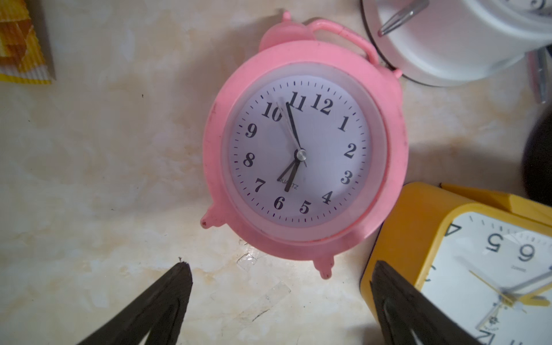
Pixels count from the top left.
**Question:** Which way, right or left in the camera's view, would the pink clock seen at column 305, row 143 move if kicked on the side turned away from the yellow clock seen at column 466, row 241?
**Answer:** right

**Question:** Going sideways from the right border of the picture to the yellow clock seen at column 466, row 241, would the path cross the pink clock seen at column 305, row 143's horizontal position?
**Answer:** no

